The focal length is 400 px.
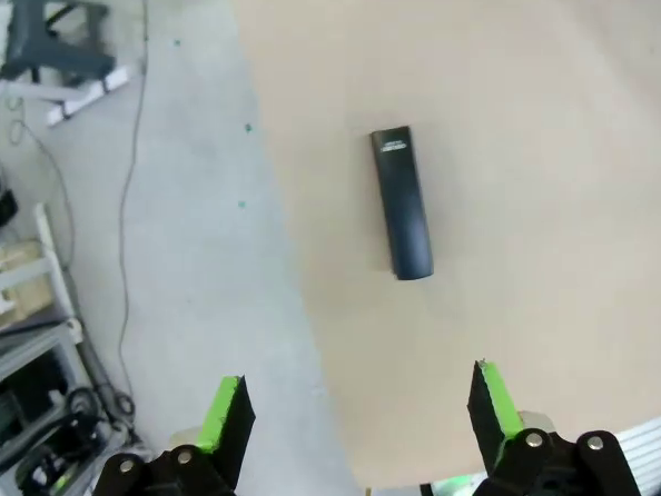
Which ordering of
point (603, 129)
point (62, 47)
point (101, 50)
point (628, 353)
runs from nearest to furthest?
1. point (603, 129)
2. point (628, 353)
3. point (62, 47)
4. point (101, 50)

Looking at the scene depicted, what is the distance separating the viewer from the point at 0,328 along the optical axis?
4.390 feet

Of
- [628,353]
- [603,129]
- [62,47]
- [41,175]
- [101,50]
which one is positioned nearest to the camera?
[603,129]

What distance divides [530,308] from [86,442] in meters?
1.730

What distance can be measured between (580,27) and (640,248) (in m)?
0.213

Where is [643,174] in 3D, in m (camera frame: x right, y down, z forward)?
(0.291, -0.071, 0.291)

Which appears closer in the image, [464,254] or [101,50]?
[464,254]

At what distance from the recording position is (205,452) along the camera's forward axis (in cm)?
9.7

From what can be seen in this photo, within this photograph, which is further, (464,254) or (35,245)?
(35,245)

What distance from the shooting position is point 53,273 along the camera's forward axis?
1468 mm

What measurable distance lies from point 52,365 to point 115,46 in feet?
4.324

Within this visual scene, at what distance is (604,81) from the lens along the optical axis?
279 mm

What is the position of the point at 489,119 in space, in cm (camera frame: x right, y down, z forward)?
(13.1, -10.7, 30.5)

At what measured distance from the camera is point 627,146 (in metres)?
0.289

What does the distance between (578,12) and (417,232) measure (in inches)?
10.05

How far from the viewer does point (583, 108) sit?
0.947ft

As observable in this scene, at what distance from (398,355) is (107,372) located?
5.536 ft

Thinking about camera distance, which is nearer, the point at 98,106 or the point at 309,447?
the point at 98,106

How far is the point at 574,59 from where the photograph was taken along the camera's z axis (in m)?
0.279

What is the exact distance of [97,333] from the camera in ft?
5.045

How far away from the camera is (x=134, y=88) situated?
128.5 centimetres

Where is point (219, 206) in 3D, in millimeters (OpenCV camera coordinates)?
(-375, -143, 1332)

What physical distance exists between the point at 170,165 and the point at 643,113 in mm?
1358
